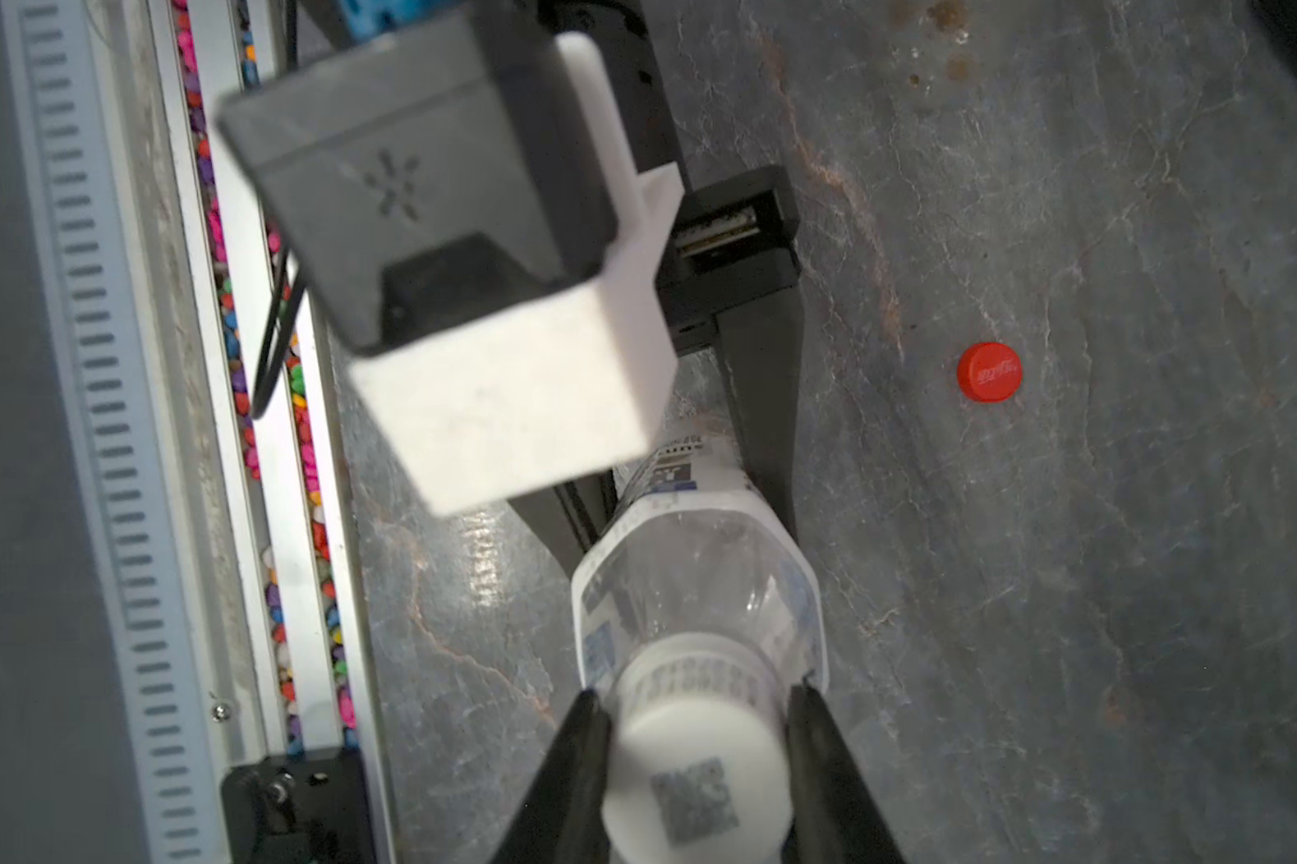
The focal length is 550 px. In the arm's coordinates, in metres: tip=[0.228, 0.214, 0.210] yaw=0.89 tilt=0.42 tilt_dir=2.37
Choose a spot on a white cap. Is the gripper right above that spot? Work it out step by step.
White cap: pixel (693, 794)
Where the gripper would land: (692, 727)
Offset right in the image ~ 0.000 m
Offset up in the image ~ -0.001 m
Image right, in the arm's axes = (cos(yaw), sin(yaw)) = (cos(0.89), sin(0.89)) = (0.629, 0.777)
Image up, in the arm's axes = (-sin(yaw), cos(yaw)) = (-0.777, 0.629)
Move = offset right * image right + offset up * image up = 0.000 * (0.629, 0.777) + (-0.001) * (-0.777, 0.629) = (0.001, -0.001) m
New position = tip + move = (0.228, 0.214) + (0.001, -0.001) = (0.229, 0.213) m
Distance to move = sqrt(0.001**2 + (-0.001)**2) = 0.001 m
Lined up (within 0.02 m)? 0.001 < 0.02, so yes
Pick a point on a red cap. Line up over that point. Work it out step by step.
Red cap: pixel (989, 371)
Where the gripper would land: (692, 727)
Offset right in the image ~ 0.159 m
Offset up in the image ~ 0.062 m
Image right, in the arm's axes = (cos(yaw), sin(yaw)) = (cos(0.89), sin(0.89)) = (0.629, 0.777)
Image up, in the arm's axes = (-sin(yaw), cos(yaw)) = (-0.777, 0.629)
Move = offset right * image right + offset up * image up = 0.159 * (0.629, 0.777) + 0.062 * (-0.777, 0.629) = (0.052, 0.163) m
New position = tip + move = (0.228, 0.214) + (0.052, 0.163) = (0.280, 0.377) m
Distance to move = sqrt(0.052**2 + 0.163**2) = 0.171 m
Already lined up (within 0.02 m)? 0.171 >= 0.02, so no
